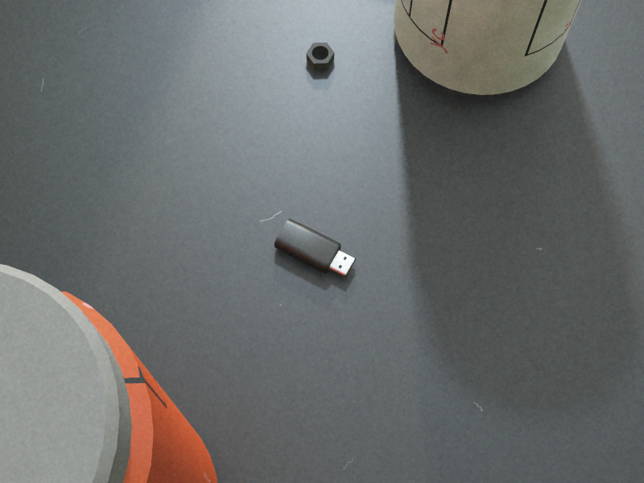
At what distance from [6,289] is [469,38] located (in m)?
0.197

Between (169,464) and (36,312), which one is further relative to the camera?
(169,464)

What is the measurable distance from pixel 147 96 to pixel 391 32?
0.101 metres

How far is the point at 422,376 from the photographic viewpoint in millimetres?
306

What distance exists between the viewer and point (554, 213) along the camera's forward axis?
0.328 meters

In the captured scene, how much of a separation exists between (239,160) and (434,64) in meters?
0.082

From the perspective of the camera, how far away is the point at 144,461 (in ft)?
0.573

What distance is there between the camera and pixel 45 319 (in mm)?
166

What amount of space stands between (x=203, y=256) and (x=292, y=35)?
0.333ft

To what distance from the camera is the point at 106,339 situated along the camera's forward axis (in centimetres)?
18.3

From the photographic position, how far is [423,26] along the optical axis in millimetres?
321

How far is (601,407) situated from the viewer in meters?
0.301

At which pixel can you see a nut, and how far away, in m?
[317, 50], 0.353 m

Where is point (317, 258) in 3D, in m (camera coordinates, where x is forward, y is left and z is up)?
(0.314, 0.002, -0.006)

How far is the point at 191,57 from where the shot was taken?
0.355 m

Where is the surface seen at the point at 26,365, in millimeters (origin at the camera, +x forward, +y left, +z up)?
(163, 55, -23)

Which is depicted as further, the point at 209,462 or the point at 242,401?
the point at 242,401

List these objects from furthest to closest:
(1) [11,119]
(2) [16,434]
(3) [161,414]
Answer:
(1) [11,119] > (3) [161,414] > (2) [16,434]
